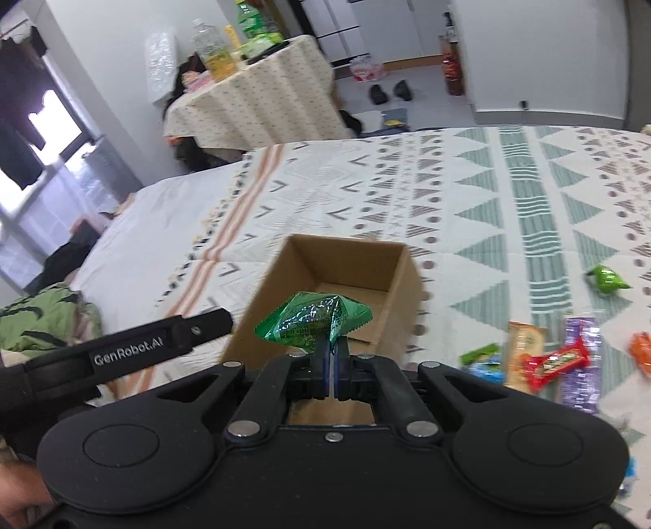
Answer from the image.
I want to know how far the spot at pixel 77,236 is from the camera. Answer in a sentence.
Measured from the camera, the spot at pixel 77,236 is 1865mm away.
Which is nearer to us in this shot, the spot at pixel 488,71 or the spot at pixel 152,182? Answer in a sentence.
The nearer to the camera, of the spot at pixel 488,71 and the spot at pixel 152,182, is the spot at pixel 488,71.
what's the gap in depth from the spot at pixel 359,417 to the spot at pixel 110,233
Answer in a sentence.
The difference in camera distance, the spot at pixel 110,233 minus the spot at pixel 359,417, is 797mm.
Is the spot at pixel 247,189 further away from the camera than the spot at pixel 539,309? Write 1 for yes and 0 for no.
1
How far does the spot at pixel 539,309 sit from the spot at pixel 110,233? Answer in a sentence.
In the real scene, the spot at pixel 110,233 and the spot at pixel 539,309 are separated by 1402mm, point to point.
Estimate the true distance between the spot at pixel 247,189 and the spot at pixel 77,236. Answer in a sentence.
The 3D distance between the spot at pixel 247,189 and the spot at pixel 77,236 comes to 2243mm.
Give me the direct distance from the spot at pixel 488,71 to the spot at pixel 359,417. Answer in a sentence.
Between the spot at pixel 488,71 and the spot at pixel 359,417, the distance is 1623mm.
